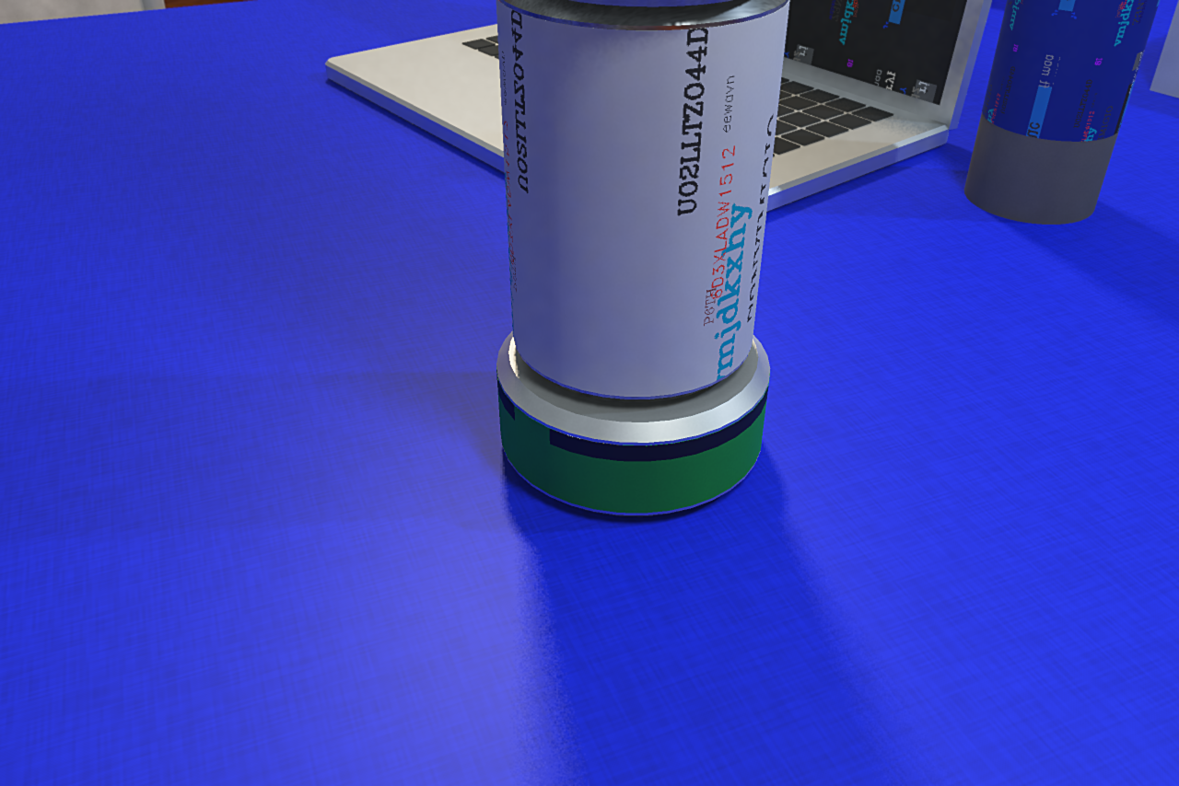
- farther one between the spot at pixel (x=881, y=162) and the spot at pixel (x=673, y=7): The spot at pixel (x=881, y=162).
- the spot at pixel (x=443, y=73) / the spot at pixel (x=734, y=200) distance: 15.9 inches.
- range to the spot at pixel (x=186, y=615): 10.6 inches.
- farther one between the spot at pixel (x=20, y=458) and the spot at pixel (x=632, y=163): The spot at pixel (x=20, y=458).
